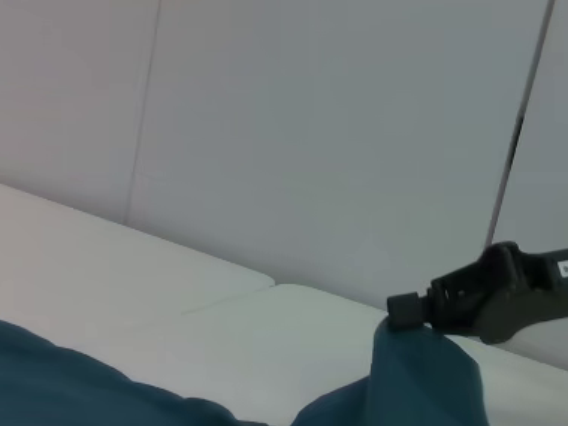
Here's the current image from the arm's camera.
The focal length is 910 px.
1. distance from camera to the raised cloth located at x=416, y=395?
53.5cm
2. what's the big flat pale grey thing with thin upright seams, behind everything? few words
a panelled wall or partition
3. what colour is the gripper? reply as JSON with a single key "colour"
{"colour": "black"}
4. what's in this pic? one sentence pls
A black gripper holds up part of a dark teal cloth over a white surface, with pale grey panels behind.
